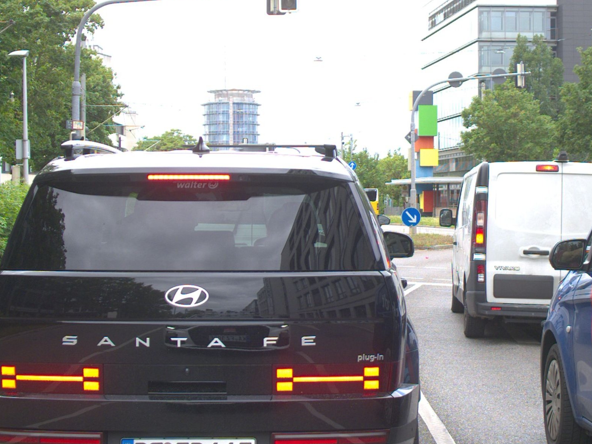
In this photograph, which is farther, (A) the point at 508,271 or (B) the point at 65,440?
(A) the point at 508,271

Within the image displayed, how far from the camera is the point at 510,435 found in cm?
839

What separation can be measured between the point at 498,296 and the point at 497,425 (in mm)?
4643

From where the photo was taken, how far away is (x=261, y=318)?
15.7ft

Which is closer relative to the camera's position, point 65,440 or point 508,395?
point 65,440

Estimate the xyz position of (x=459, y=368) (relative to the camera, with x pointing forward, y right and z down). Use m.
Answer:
(11.75, 1.48, 1.32)

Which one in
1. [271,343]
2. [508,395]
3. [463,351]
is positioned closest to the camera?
[271,343]

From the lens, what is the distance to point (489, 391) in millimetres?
10418

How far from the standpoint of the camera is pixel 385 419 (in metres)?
4.96

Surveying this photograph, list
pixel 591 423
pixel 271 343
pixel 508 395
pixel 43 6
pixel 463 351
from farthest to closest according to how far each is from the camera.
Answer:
pixel 43 6 > pixel 463 351 > pixel 508 395 > pixel 591 423 > pixel 271 343

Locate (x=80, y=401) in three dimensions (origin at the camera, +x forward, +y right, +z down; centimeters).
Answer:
(496, -82, 69)

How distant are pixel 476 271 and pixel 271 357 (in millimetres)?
10084

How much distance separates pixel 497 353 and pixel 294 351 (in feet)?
27.0

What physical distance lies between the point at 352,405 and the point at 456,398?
5.11 meters

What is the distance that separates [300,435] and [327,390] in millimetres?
201

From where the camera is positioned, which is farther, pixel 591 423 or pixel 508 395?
pixel 508 395

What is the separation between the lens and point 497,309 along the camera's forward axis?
13.3m

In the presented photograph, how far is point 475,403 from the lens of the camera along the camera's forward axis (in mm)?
9745

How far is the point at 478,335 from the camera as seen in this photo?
14143mm

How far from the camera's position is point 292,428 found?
4883 millimetres

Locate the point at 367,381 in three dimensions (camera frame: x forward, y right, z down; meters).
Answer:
(4.89, 0.27, 0.60)

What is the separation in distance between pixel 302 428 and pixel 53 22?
43.9 m

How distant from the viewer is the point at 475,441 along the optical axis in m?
8.12
